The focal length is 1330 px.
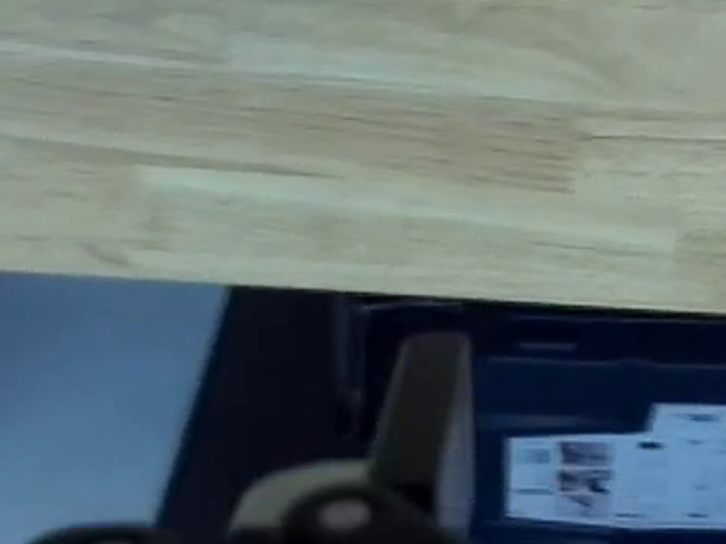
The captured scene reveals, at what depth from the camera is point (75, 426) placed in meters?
1.486

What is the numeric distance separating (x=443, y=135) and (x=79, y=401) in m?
0.962

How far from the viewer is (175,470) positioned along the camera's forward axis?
4.546 ft

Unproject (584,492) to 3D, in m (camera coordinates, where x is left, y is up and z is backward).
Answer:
(-0.192, -0.191, -1.148)

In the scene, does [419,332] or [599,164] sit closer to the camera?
[599,164]

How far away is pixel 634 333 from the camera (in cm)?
105.9

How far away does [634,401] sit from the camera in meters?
1.063

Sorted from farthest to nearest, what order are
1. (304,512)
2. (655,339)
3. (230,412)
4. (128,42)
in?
(230,412)
(655,339)
(128,42)
(304,512)

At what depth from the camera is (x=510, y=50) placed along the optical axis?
0.596m

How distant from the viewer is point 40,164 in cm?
67.0

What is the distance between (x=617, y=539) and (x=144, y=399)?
0.566 m

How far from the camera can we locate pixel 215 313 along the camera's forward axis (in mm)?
1571

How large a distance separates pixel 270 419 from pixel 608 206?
816mm

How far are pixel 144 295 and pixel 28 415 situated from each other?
192 mm

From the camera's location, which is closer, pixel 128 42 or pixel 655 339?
pixel 128 42

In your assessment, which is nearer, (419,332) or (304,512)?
(304,512)

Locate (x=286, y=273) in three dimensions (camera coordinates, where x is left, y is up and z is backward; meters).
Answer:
(0.037, -0.001, -0.699)

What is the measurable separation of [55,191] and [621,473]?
2.015 ft

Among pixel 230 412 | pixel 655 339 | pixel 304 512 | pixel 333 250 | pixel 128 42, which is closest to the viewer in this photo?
pixel 304 512

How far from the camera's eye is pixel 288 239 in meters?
0.684

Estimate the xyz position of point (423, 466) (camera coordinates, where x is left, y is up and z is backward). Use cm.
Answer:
(-0.6, -1.9, -12.9)

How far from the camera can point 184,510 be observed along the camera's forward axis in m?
1.347

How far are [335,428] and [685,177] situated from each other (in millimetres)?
745
